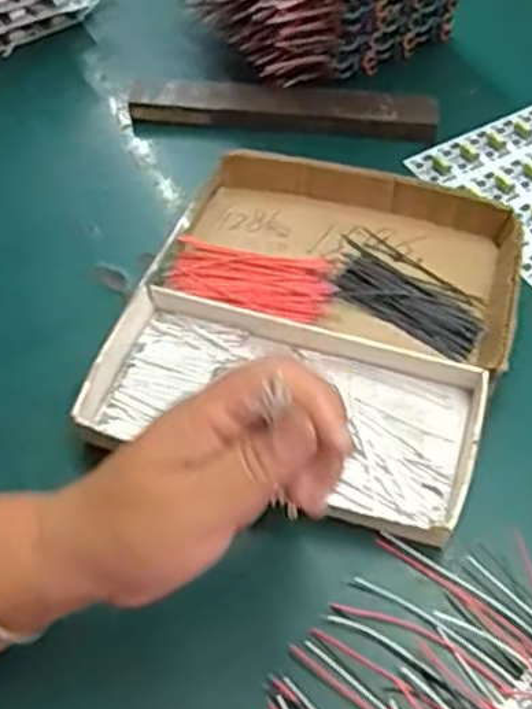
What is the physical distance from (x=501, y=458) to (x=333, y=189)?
19.1 cm

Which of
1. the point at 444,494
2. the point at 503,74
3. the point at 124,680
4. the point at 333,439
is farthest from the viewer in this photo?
the point at 503,74

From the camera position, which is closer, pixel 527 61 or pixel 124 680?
pixel 124 680

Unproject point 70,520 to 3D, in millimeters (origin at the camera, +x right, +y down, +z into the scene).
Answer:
(-69, 59, 280)

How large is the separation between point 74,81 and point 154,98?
0.077m

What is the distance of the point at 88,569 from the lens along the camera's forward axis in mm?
277

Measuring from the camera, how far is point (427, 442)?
1.273 feet

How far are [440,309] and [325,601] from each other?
0.170 meters

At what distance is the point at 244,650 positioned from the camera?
33.5 cm

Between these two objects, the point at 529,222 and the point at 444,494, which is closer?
the point at 444,494

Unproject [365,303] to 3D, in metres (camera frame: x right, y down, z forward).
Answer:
(0.054, -0.028, 0.429)

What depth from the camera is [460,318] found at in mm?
421

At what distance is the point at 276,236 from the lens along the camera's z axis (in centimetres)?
46.3

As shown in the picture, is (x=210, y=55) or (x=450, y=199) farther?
(x=210, y=55)

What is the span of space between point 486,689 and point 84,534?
0.578ft

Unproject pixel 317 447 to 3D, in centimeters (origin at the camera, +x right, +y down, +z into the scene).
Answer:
(1.8, 3.2, 27.1)

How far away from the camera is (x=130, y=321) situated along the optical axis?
16.52 inches

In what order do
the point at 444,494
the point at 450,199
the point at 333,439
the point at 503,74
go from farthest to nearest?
1. the point at 503,74
2. the point at 450,199
3. the point at 444,494
4. the point at 333,439

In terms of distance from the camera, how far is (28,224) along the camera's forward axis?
1.582 ft

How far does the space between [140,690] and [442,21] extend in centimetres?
47.8

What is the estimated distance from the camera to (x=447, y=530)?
343 millimetres

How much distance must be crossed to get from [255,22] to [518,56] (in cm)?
21.6

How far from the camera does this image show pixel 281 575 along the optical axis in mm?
349
